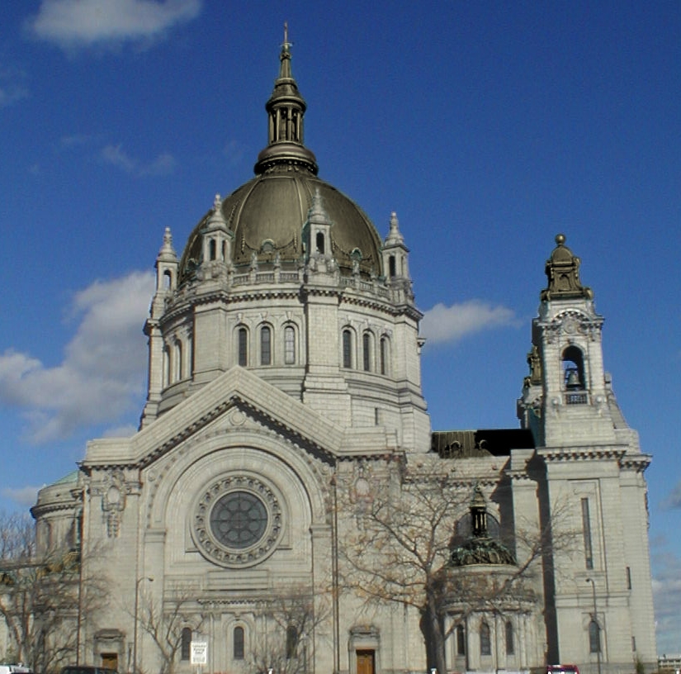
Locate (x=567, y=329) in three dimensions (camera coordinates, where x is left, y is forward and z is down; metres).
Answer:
(-13.13, 67.38, -0.45)

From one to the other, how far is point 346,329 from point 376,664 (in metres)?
24.0

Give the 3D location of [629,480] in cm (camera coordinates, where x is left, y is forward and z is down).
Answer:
(-1634, 6588, 810)

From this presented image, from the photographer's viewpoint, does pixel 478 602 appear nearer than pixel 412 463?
Yes

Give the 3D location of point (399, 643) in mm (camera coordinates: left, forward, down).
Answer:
(-2990, 58594, 15387)

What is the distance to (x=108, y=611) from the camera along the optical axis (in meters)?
60.3

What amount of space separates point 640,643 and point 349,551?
56.0 feet

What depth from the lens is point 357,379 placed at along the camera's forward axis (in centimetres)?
7450

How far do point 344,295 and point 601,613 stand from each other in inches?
1041

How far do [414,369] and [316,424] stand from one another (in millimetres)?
18008

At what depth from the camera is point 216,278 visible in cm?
7619

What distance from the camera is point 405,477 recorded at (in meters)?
65.1

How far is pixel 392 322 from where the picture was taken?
78250mm

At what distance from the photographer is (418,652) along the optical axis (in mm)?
60625

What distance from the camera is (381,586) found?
58688 millimetres

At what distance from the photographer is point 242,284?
75.9m

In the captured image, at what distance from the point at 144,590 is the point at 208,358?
1813 centimetres

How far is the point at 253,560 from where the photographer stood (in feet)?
202

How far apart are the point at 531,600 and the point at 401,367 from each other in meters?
21.9
